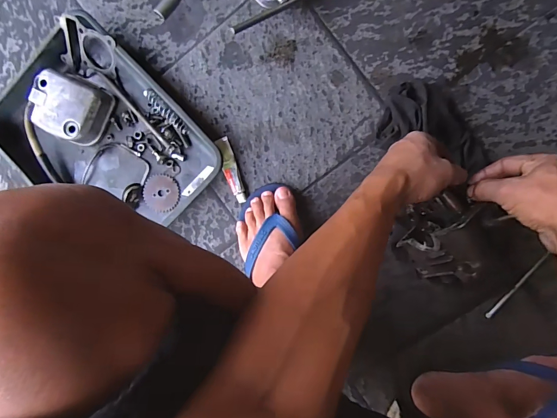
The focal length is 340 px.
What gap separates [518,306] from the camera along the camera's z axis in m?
0.529

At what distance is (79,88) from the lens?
1.733 ft

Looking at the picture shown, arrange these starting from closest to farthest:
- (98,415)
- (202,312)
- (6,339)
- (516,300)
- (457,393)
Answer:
(6,339) < (98,415) < (202,312) < (457,393) < (516,300)

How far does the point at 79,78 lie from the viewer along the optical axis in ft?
1.835

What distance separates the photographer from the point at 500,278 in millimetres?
529

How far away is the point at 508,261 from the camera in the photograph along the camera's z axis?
0.522m

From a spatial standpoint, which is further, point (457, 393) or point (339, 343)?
point (457, 393)

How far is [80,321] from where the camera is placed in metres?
0.165

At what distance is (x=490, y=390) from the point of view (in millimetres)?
478

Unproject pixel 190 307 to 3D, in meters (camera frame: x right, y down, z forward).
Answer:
(-0.058, 0.065, 0.223)

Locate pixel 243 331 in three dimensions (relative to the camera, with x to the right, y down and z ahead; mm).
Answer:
(-25, 86, 242)

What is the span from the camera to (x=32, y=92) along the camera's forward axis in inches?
20.89

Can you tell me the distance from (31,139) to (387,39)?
0.596 m

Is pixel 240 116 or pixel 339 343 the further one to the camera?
pixel 240 116

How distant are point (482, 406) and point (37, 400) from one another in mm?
501

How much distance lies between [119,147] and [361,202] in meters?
0.442

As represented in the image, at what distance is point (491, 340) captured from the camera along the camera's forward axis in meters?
0.535

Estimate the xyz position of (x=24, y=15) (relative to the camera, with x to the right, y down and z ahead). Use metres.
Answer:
(-0.448, -0.341, 0.583)

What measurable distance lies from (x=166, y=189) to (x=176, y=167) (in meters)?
0.040

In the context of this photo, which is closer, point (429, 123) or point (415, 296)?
point (429, 123)

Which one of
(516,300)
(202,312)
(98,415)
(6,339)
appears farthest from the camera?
(516,300)

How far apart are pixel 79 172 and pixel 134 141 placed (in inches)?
4.95

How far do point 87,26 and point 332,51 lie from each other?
1.264 ft
